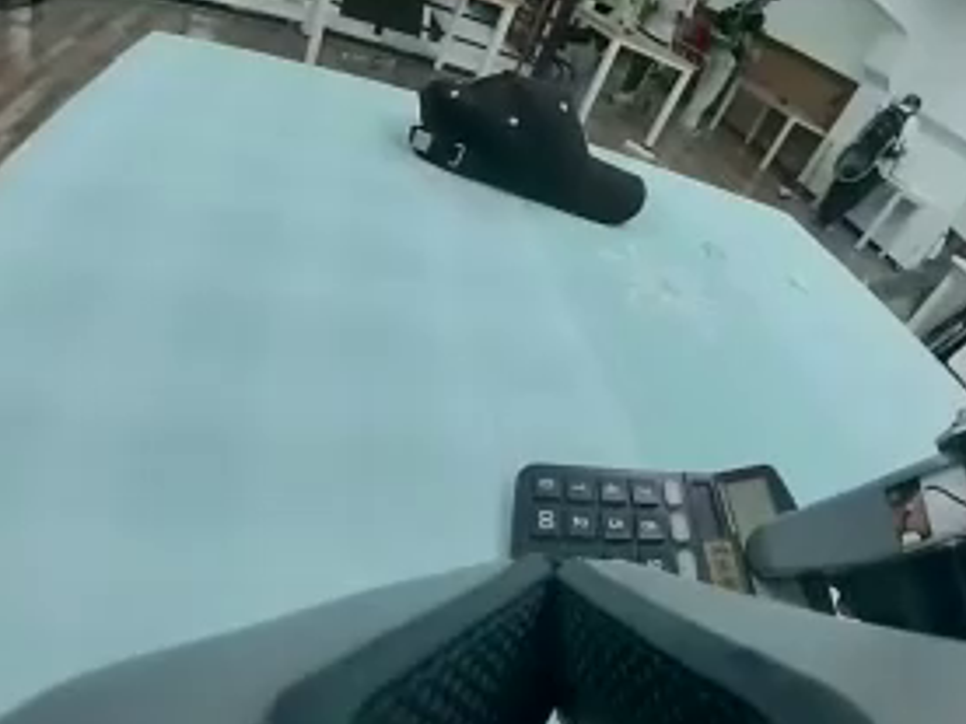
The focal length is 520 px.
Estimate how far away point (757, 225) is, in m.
0.913
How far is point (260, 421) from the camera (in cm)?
24.2
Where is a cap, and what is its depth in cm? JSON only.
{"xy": [530, 152], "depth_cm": 54.4}
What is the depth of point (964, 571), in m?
0.171
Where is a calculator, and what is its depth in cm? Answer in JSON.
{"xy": [631, 512], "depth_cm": 26.6}
